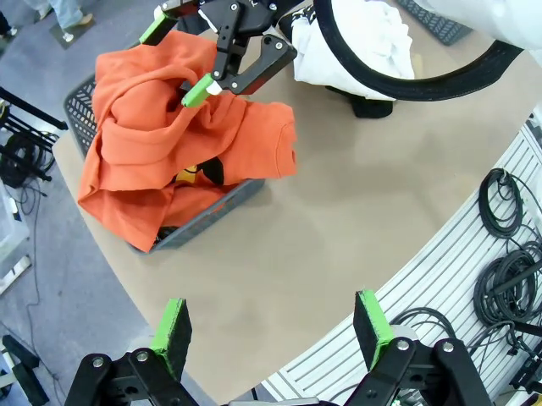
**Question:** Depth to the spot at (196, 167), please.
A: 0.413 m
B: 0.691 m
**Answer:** A: 0.413 m

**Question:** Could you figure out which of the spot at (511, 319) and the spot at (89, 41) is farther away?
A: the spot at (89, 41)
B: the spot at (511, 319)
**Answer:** A: the spot at (89, 41)

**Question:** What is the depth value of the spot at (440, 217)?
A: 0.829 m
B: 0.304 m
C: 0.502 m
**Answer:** C: 0.502 m

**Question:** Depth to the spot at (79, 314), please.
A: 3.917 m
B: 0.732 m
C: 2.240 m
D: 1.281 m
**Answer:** D: 1.281 m

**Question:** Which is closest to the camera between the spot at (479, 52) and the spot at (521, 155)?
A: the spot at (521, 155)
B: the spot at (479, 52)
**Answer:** B: the spot at (479, 52)

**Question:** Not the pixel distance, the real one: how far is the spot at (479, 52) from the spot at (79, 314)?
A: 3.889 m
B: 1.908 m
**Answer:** B: 1.908 m

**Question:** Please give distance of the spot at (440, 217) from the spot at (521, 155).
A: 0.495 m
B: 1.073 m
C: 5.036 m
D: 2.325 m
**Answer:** A: 0.495 m

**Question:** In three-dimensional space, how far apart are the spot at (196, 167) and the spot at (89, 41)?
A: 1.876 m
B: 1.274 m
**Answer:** A: 1.876 m

